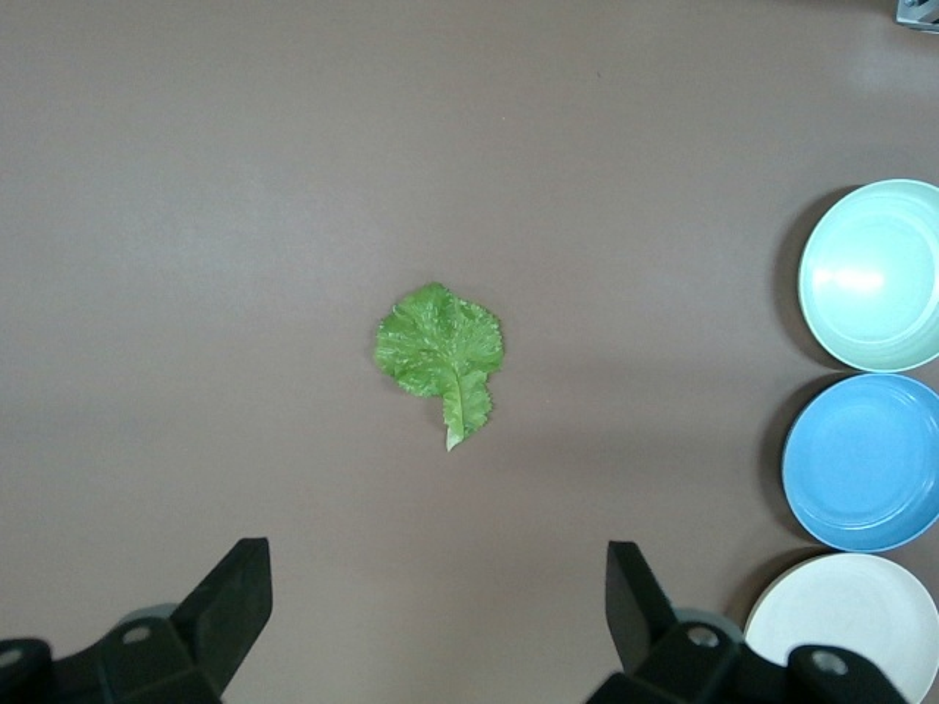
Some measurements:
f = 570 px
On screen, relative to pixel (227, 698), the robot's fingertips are higher.
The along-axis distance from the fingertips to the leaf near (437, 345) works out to 419 mm.
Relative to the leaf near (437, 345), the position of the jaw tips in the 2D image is lower.
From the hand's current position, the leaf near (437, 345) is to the left.
